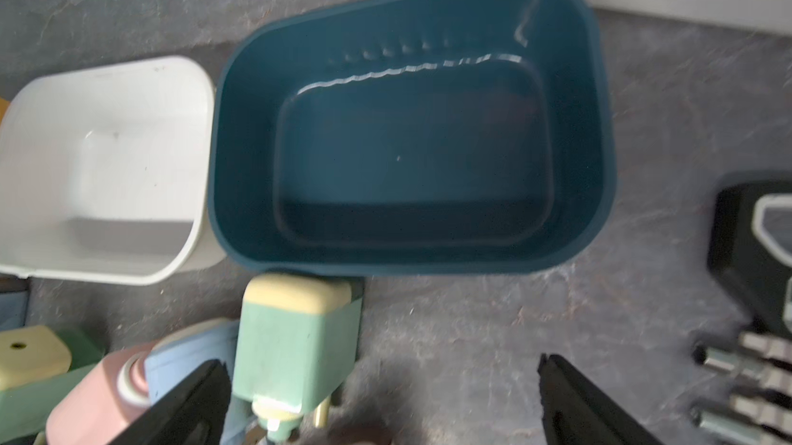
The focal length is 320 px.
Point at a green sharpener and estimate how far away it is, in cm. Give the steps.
Location: (295, 345)
Endpoints: (285, 442), (305, 277)
Apparent size = sqrt((305 - 285)^2 + (442 - 277)^2) = 166 px
Physical size ≈ 9.1 cm
Depth = focal length * physical size / apparent size = 320 * 9.1 / 166 = 17.5 cm
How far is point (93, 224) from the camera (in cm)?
33.5
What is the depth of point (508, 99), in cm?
23.6
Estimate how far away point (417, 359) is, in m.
0.231
